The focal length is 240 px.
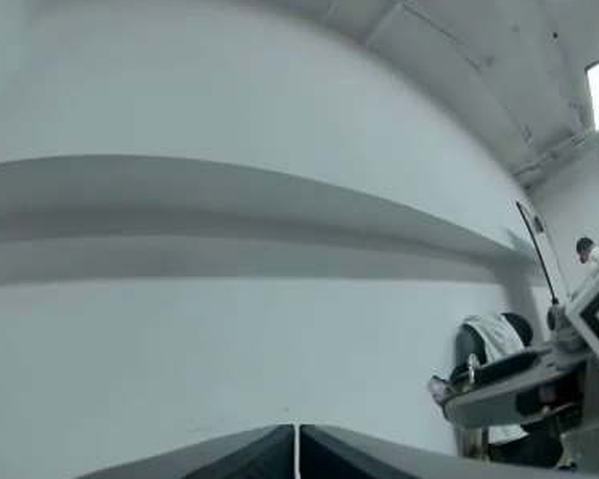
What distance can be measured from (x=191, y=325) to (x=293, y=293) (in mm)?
234

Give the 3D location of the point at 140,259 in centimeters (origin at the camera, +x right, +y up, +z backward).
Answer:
(-30.9, -2.7, -42.2)

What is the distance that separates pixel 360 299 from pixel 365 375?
0.200 m

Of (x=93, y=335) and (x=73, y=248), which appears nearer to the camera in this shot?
(x=93, y=335)

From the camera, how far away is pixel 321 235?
0.670 metres

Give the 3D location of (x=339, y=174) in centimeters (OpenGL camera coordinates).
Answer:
(9.0, 14.9, -56.0)

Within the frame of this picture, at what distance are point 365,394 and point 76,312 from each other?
643mm

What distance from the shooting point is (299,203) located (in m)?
0.573

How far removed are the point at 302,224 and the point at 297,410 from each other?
0.455m

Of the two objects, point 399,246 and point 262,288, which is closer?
point 262,288

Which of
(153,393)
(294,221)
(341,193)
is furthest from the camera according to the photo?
(294,221)

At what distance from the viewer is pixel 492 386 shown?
142 mm

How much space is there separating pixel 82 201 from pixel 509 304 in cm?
199.3

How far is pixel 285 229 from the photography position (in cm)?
62.1

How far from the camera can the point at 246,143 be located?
0.468m

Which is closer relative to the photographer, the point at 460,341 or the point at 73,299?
the point at 73,299

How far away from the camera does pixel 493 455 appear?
44.7 centimetres

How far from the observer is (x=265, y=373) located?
420 millimetres

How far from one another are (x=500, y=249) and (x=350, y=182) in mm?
1150

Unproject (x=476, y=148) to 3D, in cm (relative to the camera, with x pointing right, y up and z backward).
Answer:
(150.9, 85.8, -188.6)

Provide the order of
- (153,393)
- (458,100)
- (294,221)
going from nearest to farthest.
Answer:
(153,393)
(294,221)
(458,100)

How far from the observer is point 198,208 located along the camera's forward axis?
20.05 inches

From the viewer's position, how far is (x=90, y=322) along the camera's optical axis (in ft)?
1.065
